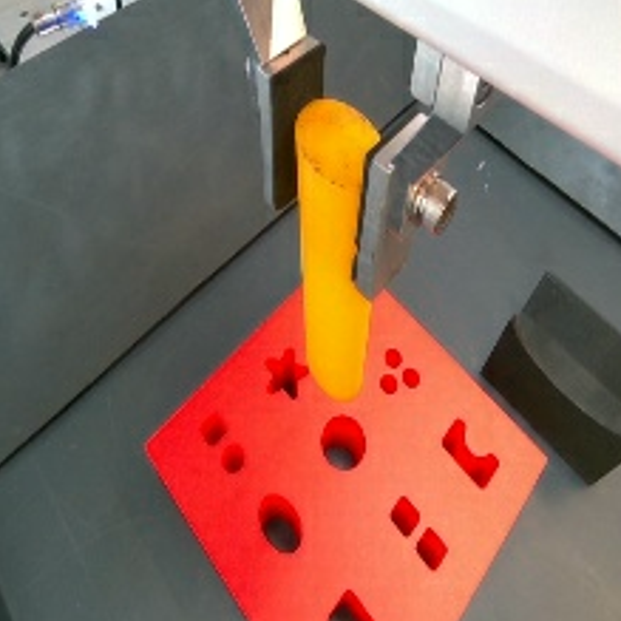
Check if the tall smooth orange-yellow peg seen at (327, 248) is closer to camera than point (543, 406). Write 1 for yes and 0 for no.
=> 1
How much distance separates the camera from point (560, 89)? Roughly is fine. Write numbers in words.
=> seven centimetres
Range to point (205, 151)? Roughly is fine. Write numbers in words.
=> forty-six centimetres
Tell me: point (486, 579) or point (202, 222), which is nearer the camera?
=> point (486, 579)
